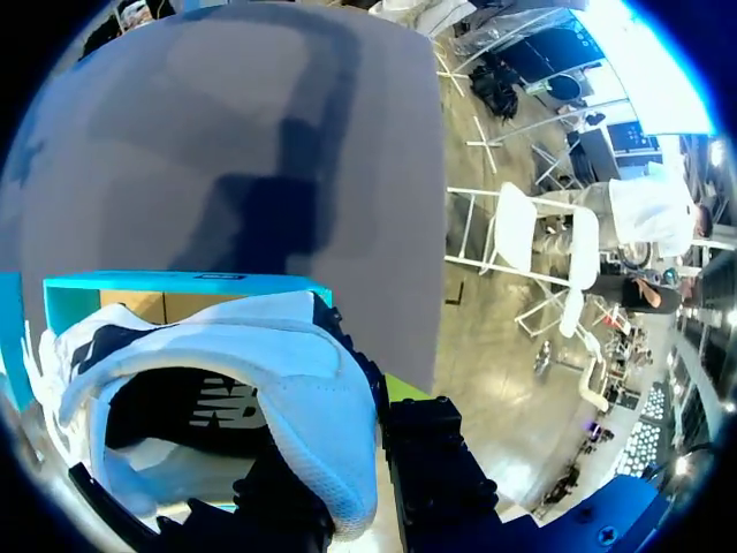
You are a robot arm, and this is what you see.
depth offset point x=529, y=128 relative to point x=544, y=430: -142 centimeters.
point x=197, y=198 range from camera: 27 centimeters.
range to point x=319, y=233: 34 centimeters.
